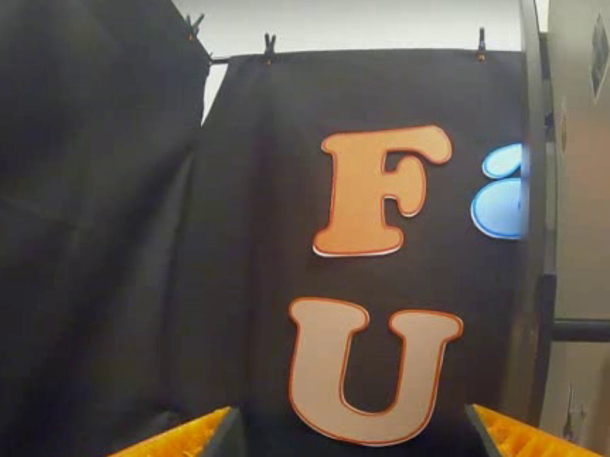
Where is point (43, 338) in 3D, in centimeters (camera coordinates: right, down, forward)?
(-36.4, 17.7, 53.5)

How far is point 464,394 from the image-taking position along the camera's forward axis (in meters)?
0.69

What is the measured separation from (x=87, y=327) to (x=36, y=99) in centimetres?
37.7

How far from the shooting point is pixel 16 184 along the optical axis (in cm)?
49.2

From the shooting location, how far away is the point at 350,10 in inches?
42.57

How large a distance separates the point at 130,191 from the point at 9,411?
0.44 metres

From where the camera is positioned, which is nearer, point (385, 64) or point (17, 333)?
point (17, 333)

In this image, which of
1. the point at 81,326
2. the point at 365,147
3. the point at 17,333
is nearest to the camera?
the point at 17,333

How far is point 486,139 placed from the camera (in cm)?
77.8

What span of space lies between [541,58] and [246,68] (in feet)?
2.59

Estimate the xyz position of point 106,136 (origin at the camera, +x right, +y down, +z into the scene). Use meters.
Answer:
(-0.318, -0.158, 0.658)

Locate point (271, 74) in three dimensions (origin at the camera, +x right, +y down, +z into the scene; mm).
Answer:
(-85, -401, 988)

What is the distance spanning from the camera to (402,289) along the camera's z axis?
76.7 centimetres

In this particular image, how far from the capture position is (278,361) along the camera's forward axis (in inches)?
31.42

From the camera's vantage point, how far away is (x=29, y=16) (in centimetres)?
44.5

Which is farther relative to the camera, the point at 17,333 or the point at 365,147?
the point at 365,147

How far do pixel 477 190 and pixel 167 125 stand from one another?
0.59 meters

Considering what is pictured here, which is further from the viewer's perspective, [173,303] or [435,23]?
[435,23]

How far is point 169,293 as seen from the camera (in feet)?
2.55

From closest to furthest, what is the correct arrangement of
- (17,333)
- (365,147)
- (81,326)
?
(17,333), (81,326), (365,147)

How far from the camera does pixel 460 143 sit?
0.79m

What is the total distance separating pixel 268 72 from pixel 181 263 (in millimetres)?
534

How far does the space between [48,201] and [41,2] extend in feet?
1.01
